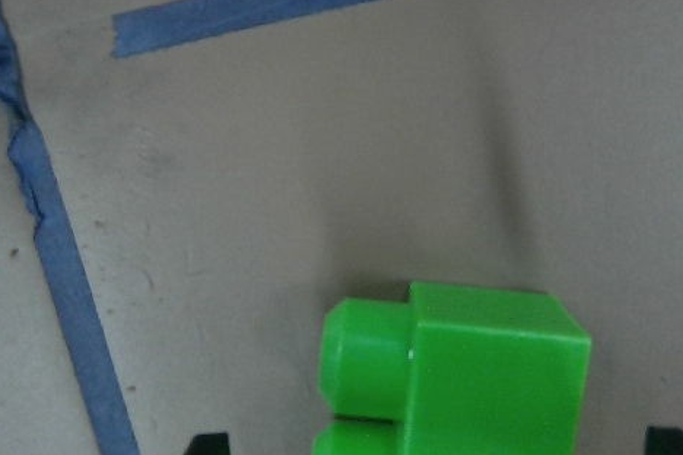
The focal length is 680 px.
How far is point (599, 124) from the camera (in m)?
0.168
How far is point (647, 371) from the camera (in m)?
0.179
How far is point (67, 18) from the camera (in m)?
0.161
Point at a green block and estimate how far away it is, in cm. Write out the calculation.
Position in the image: (460, 379)
Opposite edges: (333, 409), (575, 432)
Apparent size = √((575 − 333)² + (432 − 409)²) = 243 px
Actual size ≈ 5.3 cm
Distance from the camera = focal length × actual size / apparent size = 680 × 5.3 / 243 = 14.8 cm
